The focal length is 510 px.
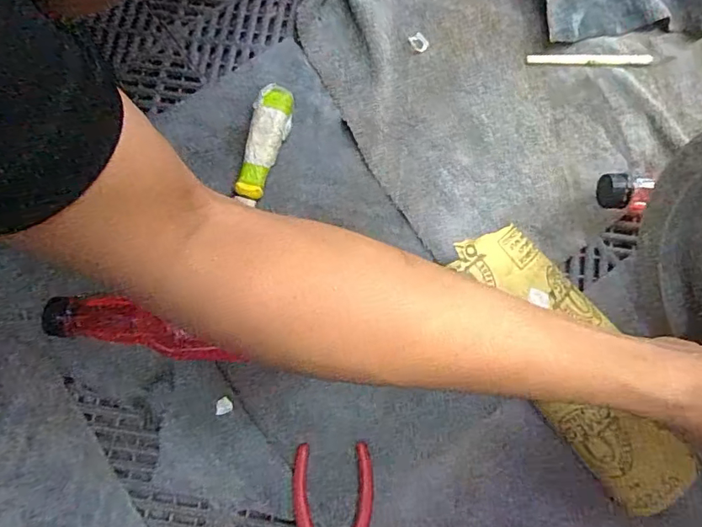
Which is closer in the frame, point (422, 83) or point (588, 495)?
point (588, 495)

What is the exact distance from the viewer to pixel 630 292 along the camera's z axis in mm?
446

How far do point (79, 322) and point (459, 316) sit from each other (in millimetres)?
292

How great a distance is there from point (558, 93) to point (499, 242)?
0.600 feet

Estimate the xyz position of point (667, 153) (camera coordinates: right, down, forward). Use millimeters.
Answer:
(288, -101, 464)

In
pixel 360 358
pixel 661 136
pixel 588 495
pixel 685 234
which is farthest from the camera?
pixel 661 136

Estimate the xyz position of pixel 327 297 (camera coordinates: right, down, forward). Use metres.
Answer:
(-0.011, 0.015, 0.232)

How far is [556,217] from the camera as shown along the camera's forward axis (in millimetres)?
457

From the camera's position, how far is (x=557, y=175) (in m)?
0.465

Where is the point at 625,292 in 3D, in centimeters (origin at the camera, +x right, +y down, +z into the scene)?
(23.9, 2.4, 44.7)

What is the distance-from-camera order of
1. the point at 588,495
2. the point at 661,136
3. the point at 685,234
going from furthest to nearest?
the point at 661,136 → the point at 588,495 → the point at 685,234

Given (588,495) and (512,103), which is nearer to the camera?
(588,495)

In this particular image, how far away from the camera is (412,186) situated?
46.1 cm

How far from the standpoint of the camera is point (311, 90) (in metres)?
0.482

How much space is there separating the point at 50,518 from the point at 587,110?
60.0 cm

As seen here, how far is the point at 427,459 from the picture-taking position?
0.416m

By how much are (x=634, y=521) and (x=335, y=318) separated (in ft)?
1.111

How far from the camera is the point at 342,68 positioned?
48.7 centimetres

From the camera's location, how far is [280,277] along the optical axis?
0.228 meters

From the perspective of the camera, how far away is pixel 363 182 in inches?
18.31

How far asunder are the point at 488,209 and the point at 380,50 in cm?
18.1

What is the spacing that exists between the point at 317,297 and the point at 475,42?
373mm

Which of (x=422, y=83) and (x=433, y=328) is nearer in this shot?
(x=433, y=328)
